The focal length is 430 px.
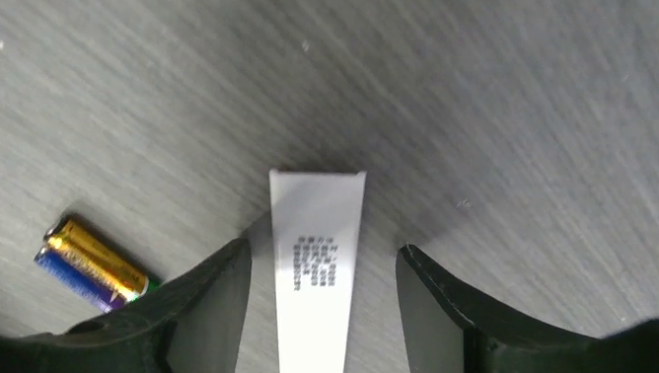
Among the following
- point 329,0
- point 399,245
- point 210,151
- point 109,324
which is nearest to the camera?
point 109,324

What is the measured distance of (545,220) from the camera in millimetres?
147

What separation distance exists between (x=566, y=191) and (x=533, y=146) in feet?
0.078

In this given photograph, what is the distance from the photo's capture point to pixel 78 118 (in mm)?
122

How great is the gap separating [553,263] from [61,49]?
0.174m

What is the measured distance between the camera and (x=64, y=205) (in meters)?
0.139

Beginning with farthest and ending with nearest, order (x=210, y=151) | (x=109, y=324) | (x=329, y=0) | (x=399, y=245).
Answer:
(x=399, y=245) → (x=210, y=151) → (x=329, y=0) → (x=109, y=324)

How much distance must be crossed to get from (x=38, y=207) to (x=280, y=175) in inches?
3.20

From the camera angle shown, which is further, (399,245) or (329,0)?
(399,245)

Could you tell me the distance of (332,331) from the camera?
0.559 ft

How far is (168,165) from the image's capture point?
13.1 centimetres

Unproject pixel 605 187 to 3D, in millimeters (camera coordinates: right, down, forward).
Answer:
(91, 1, 140)

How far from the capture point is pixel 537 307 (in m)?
0.174

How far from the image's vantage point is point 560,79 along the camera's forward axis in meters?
0.118

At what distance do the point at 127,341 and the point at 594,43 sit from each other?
127mm

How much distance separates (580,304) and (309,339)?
113 mm

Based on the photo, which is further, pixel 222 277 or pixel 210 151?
pixel 210 151

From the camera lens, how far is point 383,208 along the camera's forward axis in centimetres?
14.3

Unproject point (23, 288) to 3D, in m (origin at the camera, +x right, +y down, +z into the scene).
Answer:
(-0.117, 0.039, 0.160)

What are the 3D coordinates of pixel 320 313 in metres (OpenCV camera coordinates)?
(-0.004, 0.049, 0.163)

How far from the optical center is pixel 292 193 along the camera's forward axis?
136mm

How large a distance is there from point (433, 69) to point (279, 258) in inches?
3.14

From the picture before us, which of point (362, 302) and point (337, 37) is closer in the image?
point (337, 37)
